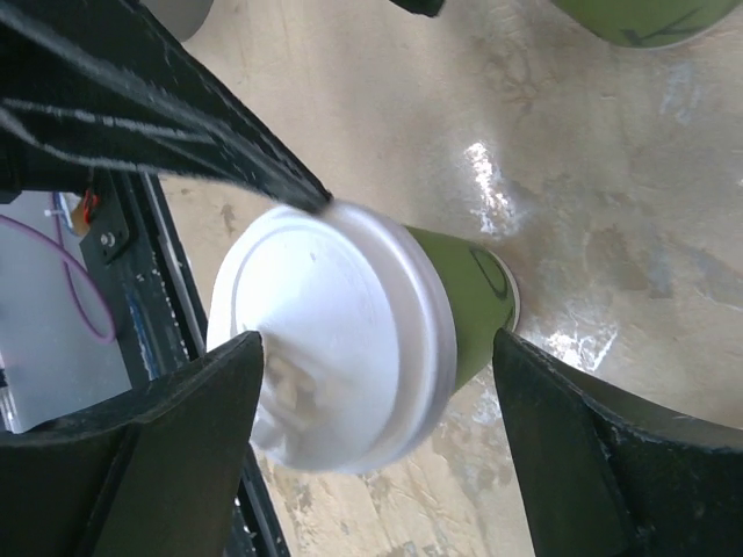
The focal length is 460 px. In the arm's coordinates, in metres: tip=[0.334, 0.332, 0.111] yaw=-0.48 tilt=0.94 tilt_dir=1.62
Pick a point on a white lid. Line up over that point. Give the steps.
White lid: pixel (341, 295)
Spot straight below the gripper: (376, 340)
Error right in the picture ≈ 0.004 m
Error up in the picture ≈ 0.017 m
Picture right, in the arm's axes = (cos(yaw), sin(yaw)) = (cos(-0.48), sin(-0.48)) = (0.887, -0.462)
Picture up, in the arm's axes = (-sin(yaw), cos(yaw)) = (0.462, 0.887)
Move = error right · picture right + error up · picture up = 0.004 · (0.887, -0.462) + 0.017 · (0.462, 0.887) = (0.011, 0.013) m
New position = tip + move = (0.334, 0.332) + (0.011, 0.013) = (0.345, 0.345) m
Length of the move = √(0.011² + 0.013²) = 0.017 m
Lined up before the move (within 0.02 m)? 0.017 < 0.02, so yes
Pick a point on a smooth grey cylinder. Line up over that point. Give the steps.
Smooth grey cylinder: pixel (181, 23)
Spot straight below the gripper: (376, 340)
Error right in the picture ≈ -0.234 m
Error up in the picture ≈ 0.190 m
Picture right, in the arm's axes = (cos(yaw), sin(yaw)) = (cos(-0.48), sin(-0.48)) = (0.887, -0.462)
Picture up, in the arm's axes = (-sin(yaw), cos(yaw)) = (0.462, 0.887)
Move = error right · picture right + error up · picture up = -0.234 · (0.887, -0.462) + 0.190 · (0.462, 0.887) = (-0.120, 0.277) m
New position = tip + move = (0.334, 0.332) + (-0.120, 0.277) = (0.214, 0.609) m
Length of the move = √((-0.120)² + 0.277²) = 0.302 m
Lined up before the move (within 0.02 m)? 0.302 ≥ 0.02, so no
